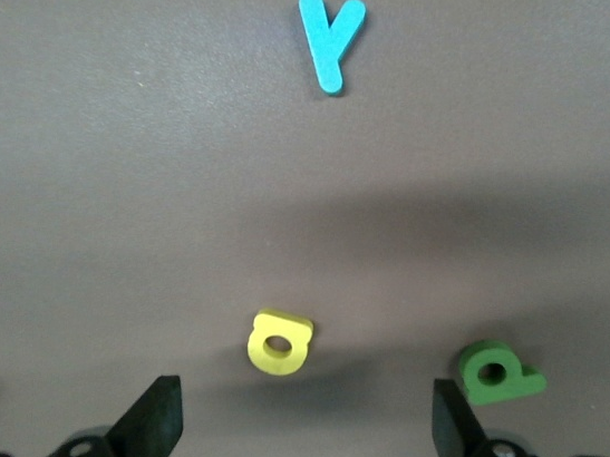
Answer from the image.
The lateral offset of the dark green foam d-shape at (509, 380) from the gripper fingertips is 8 centimeters to the right.
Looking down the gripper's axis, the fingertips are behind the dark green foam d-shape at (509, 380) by 1 centimeter.
